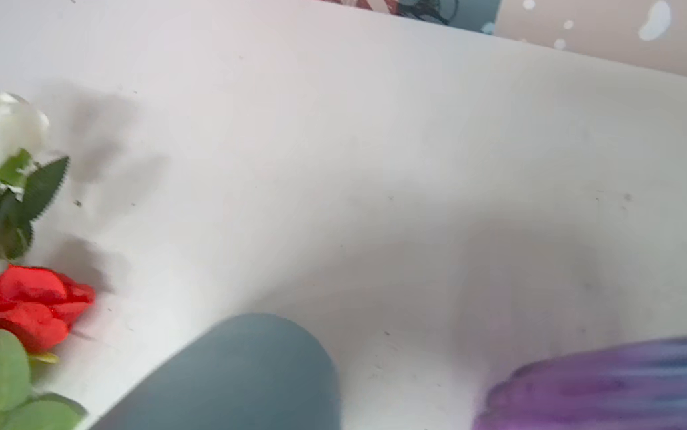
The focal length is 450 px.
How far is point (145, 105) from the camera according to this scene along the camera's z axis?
1.307 ft

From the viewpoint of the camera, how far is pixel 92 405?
0.904ft

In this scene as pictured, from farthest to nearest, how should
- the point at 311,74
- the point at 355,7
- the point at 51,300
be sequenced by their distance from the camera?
the point at 355,7, the point at 311,74, the point at 51,300

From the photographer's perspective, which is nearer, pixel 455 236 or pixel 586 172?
pixel 455 236

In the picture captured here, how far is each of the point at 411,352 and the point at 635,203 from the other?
0.188m

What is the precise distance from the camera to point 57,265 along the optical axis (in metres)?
0.325

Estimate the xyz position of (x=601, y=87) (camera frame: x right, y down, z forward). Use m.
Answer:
(0.200, -0.090, 0.391)

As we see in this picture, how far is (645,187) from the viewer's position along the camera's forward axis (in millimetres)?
347

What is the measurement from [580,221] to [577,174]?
3.7 centimetres

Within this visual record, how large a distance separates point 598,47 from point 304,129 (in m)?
0.252

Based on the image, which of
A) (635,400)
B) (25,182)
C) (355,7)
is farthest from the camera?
(355,7)

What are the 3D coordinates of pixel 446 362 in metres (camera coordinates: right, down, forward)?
(0.065, 0.089, 0.288)

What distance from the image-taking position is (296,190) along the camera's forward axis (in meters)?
0.352

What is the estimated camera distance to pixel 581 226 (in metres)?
0.333

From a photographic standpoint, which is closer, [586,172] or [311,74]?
[586,172]

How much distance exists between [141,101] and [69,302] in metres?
0.194

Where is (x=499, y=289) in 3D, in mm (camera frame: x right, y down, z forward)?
(103, 49, 311)

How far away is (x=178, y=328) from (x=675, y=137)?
1.263 ft

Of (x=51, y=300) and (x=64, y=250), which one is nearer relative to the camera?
(x=51, y=300)

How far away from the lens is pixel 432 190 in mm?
349

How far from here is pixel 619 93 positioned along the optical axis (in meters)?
0.387

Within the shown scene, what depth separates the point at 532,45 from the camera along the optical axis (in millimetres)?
432

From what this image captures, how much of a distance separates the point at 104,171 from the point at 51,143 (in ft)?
0.213
